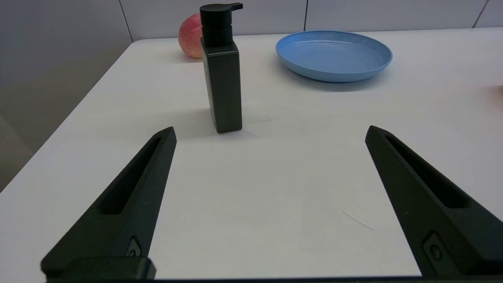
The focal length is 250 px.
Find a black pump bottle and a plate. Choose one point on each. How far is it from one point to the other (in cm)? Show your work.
Black pump bottle: pixel (221, 53), depth ≈ 25.4 cm
Plate: pixel (334, 56), depth ≈ 47.7 cm
Difference in the image plane ≈ 19.9 cm
Depth difference = 47.7 - 25.4 = 22.3 cm
Distance = sqrt(difference in the image plane^2 + depth difference^2) = sqrt(19.9^2 + 22.3^2) = 29.9 cm
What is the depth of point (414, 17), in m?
0.583
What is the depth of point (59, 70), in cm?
62.9
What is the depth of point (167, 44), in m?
0.559
